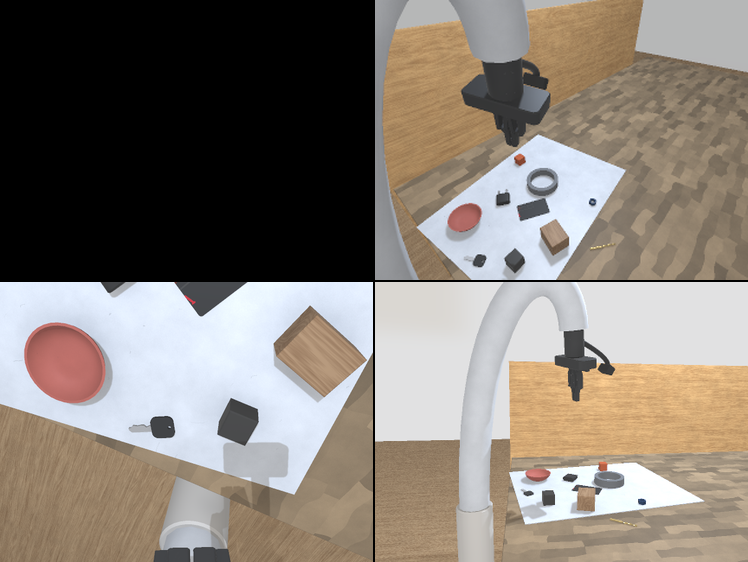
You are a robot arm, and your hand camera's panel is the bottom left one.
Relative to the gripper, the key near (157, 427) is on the left.
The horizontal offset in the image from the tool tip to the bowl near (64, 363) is 5 in to the left.
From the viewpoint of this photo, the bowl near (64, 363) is 16 in away.
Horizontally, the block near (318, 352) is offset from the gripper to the right.
